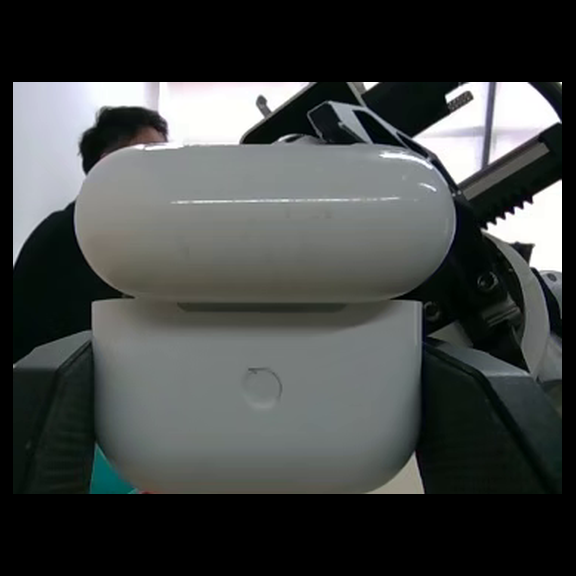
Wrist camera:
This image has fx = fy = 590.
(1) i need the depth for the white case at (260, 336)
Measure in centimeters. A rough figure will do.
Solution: The range from the camera to the white case at (260, 336) is 9 cm.
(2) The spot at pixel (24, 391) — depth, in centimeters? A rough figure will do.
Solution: In camera coordinates, the spot at pixel (24, 391) has a depth of 7 cm.
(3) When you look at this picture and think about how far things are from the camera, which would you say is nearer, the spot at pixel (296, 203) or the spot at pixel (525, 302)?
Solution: In this photo, of the spot at pixel (296, 203) and the spot at pixel (525, 302), the one closer to the camera is the spot at pixel (296, 203).
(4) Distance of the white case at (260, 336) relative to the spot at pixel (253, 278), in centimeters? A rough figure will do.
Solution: Measured point to point, the spot at pixel (253, 278) and the white case at (260, 336) are 1 cm apart.
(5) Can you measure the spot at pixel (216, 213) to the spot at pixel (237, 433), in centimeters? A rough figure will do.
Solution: The distance of the spot at pixel (216, 213) from the spot at pixel (237, 433) is about 3 cm.
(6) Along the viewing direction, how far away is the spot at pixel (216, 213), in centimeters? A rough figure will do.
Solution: The range from the camera to the spot at pixel (216, 213) is 8 cm.
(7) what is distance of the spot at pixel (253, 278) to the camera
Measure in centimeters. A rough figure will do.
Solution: The camera is separated from the spot at pixel (253, 278) by 8 cm.
